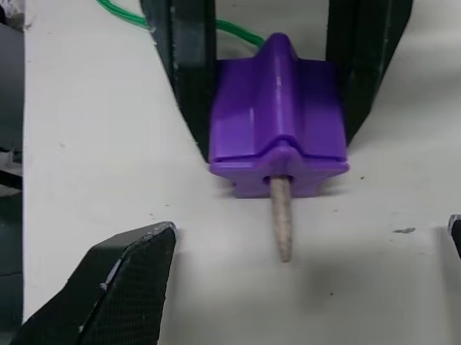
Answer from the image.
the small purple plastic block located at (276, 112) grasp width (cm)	3
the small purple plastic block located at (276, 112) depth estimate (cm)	9
